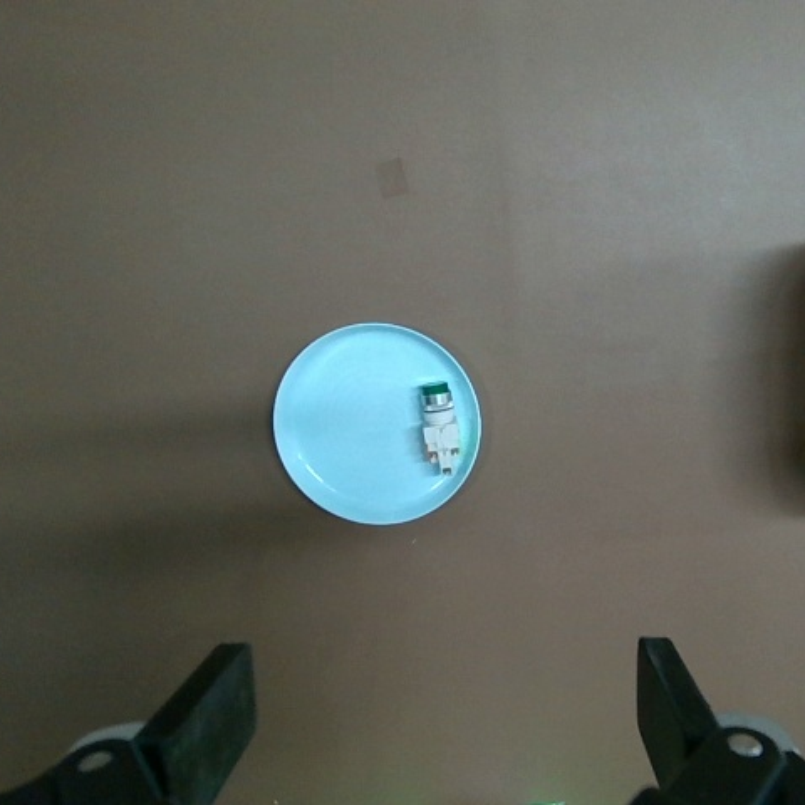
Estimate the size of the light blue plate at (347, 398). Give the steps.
Physical span: about 18.6 cm
Edges: (274, 424), (480, 424)
Span in the image = 480 - 274 = 206 px
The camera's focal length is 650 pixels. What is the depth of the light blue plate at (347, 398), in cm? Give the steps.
Distance from the camera = focal length * physical span / span in the image = 650 * 18.6 / 206 = 58.7 cm
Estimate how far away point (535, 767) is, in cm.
67.3
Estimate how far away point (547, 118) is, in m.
0.546
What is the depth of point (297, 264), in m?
0.567
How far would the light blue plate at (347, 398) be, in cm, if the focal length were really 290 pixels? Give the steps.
Distance from the camera = focal length * physical span / span in the image = 290 * 18.6 / 206 = 26.2 cm
